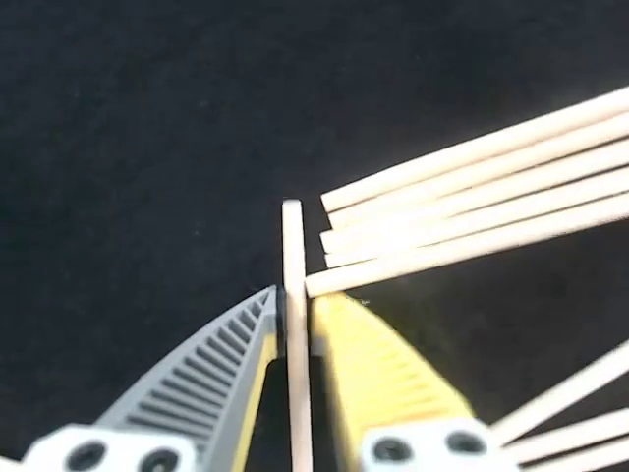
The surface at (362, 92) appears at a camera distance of 0.11 m.
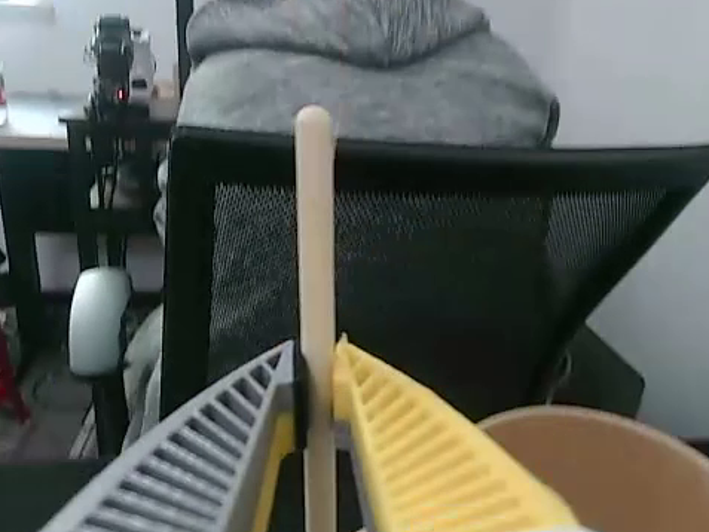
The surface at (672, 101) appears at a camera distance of 1.18 m.
